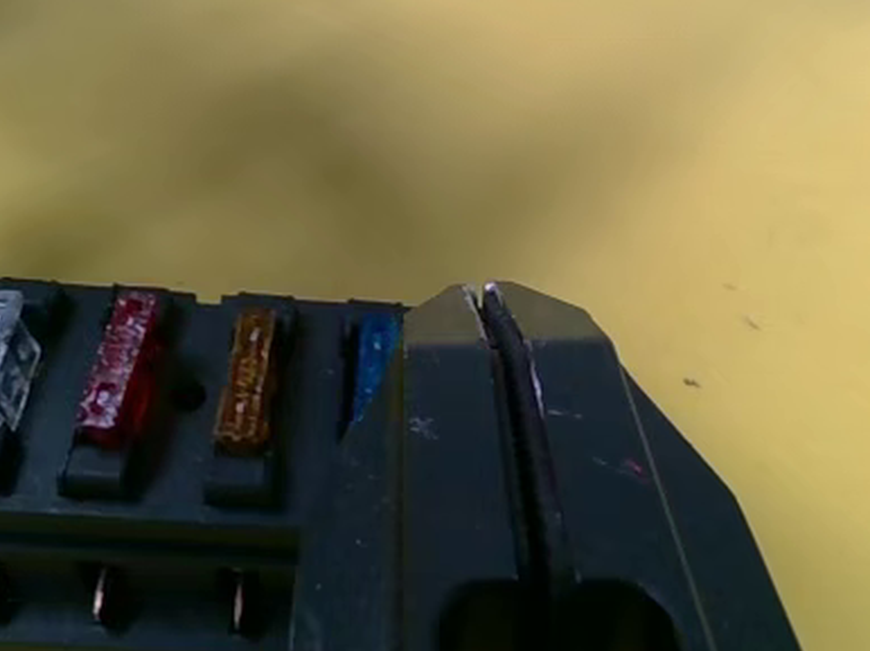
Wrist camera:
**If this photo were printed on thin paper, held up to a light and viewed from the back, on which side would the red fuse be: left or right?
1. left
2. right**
2

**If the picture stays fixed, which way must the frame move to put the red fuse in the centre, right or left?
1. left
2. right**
1

